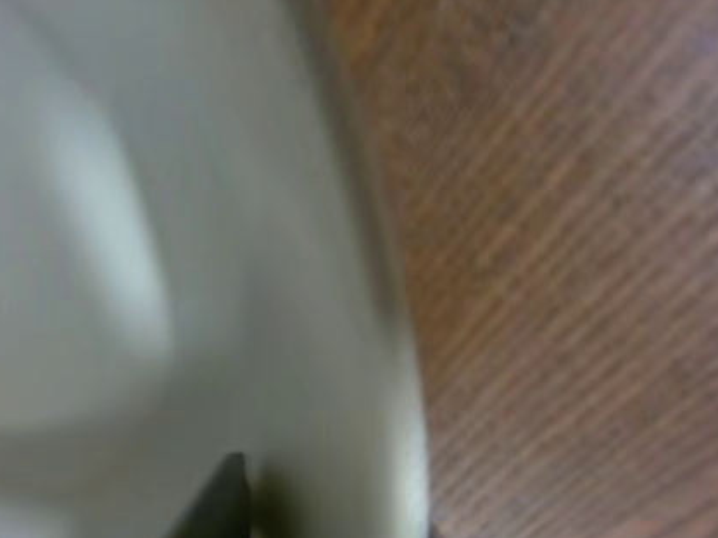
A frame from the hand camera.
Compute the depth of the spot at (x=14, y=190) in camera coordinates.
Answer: It's 3.2 inches away.
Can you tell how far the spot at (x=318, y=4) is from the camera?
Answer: Around 2.8 inches.
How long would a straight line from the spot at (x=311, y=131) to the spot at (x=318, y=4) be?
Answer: That's roughly 0.6 inches.
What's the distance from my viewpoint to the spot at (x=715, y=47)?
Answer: Roughly 2.7 inches.
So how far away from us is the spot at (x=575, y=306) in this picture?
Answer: I'd estimate 3.3 inches.
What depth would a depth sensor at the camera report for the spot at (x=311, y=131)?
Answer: It's 3.1 inches away.
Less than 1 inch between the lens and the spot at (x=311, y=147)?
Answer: no
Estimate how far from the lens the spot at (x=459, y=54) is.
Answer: Roughly 2.9 inches.
